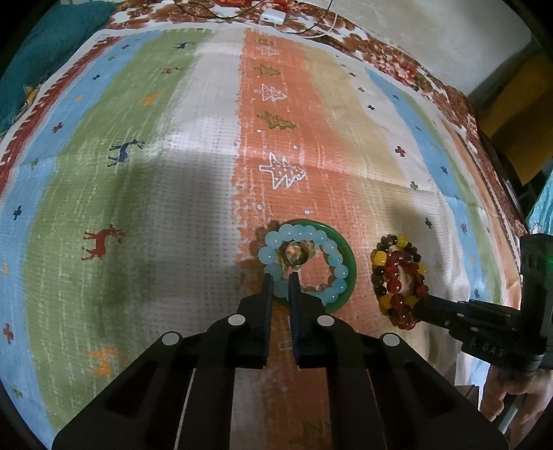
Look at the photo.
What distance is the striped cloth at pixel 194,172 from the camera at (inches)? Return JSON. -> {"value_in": 6.0}
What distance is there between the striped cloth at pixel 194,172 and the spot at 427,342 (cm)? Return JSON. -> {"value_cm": 27.4}
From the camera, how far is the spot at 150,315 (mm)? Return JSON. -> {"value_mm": 104}
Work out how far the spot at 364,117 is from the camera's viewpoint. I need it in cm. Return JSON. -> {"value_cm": 27.8}
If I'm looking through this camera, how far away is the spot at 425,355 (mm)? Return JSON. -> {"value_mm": 153}
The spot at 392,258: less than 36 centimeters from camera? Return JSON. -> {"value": true}
